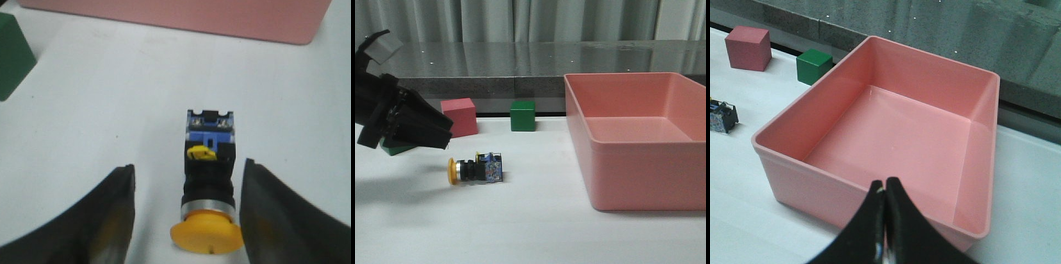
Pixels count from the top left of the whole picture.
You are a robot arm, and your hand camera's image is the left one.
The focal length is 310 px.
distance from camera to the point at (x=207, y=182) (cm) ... 16.5
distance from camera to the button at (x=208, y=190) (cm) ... 16.2
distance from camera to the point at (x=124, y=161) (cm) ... 22.0
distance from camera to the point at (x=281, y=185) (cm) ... 9.8
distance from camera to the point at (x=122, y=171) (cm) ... 11.6
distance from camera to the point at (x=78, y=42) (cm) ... 29.6
